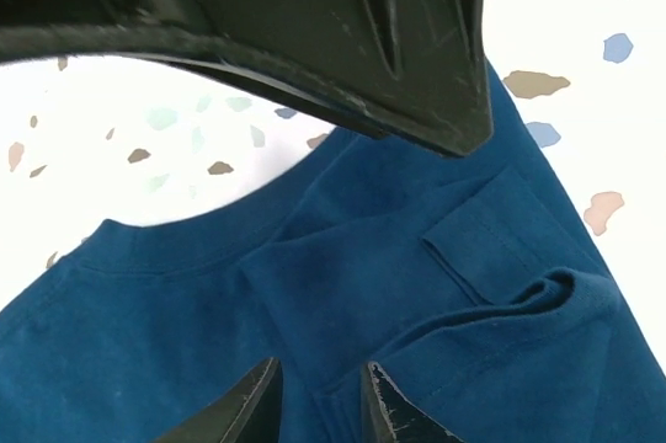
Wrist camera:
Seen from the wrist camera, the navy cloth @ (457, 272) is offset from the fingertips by 5 cm to the right.
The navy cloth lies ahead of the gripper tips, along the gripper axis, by 4 cm.
